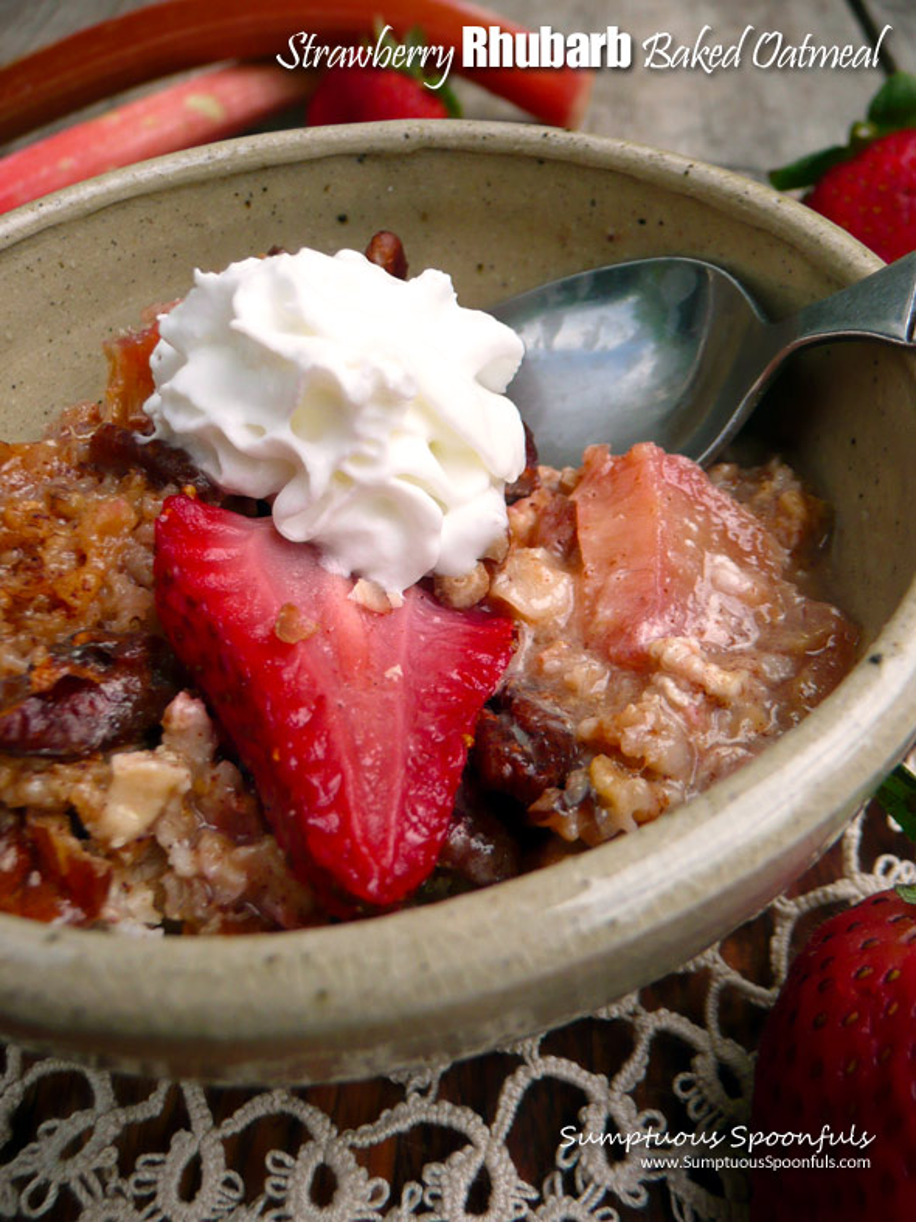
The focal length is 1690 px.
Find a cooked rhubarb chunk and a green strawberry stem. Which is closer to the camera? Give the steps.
Cooked rhubarb chunk: pixel (666, 555), depth ≈ 18.2 cm
Green strawberry stem: pixel (416, 64), depth ≈ 29.8 cm
Comparison: 18.2 < 29.8
Closer to the camera: cooked rhubarb chunk
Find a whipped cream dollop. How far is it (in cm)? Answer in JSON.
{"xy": [348, 407], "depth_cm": 17.1}
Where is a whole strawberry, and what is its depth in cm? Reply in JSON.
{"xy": [371, 97], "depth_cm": 28.8}
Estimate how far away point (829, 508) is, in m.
0.195
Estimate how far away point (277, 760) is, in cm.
15.6
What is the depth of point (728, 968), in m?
0.179
